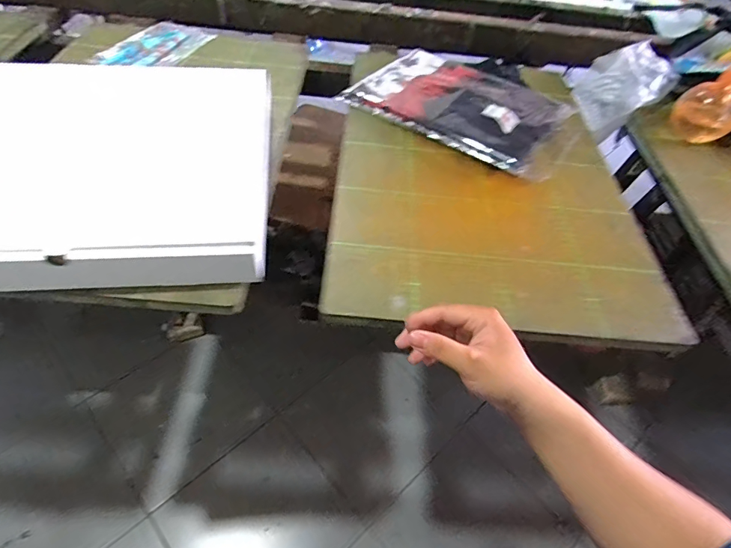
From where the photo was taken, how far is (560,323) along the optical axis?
47.0cm

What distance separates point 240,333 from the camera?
4.649 feet

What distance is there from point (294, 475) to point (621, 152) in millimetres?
1378

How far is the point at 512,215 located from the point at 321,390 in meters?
0.974

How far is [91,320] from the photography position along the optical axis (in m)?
1.363

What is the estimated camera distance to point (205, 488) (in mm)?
1202

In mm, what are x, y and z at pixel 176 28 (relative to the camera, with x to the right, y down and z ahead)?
(-364, -472, 823)

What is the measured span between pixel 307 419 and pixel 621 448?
1091 millimetres

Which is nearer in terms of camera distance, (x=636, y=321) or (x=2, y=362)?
(x=636, y=321)

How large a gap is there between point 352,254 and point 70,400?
124.0 centimetres

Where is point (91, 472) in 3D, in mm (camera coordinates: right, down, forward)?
(-779, 564, 1216)

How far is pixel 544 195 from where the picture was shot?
0.590 m

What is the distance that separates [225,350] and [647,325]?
1244 millimetres

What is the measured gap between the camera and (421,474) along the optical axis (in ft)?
4.038

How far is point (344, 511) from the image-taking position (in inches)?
47.76

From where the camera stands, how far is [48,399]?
4.163 feet

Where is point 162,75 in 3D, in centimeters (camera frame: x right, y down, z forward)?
(-31.0, -30.4, 65.5)

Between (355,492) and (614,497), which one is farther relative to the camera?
(355,492)

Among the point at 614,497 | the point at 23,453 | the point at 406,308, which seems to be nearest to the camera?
the point at 614,497

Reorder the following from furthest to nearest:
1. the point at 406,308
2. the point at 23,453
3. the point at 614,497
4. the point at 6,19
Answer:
1. the point at 23,453
2. the point at 6,19
3. the point at 406,308
4. the point at 614,497

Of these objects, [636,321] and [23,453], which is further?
[23,453]

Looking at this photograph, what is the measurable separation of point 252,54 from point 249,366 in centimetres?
90.9

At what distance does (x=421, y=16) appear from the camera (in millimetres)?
892
